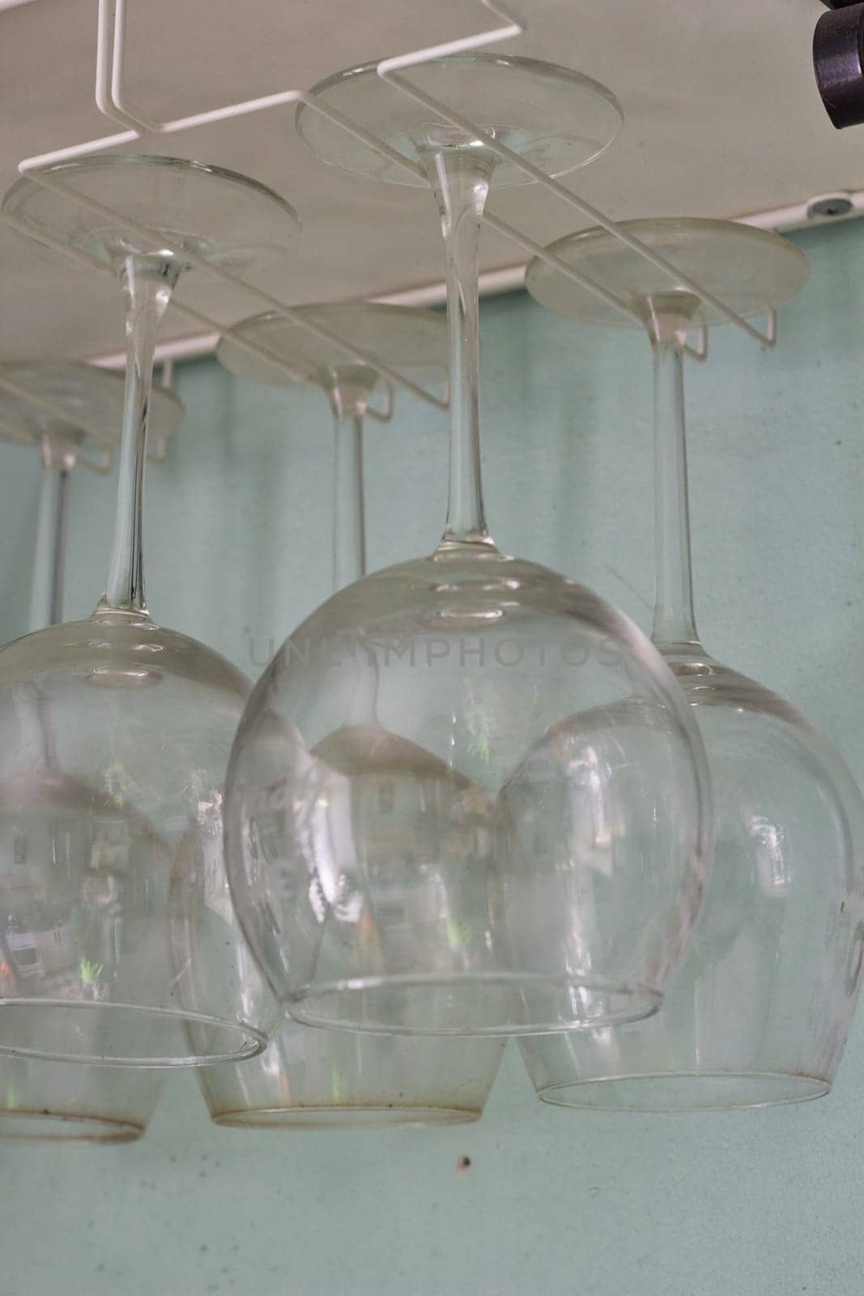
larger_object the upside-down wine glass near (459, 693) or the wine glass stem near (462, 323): the upside-down wine glass
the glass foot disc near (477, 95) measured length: 72 mm
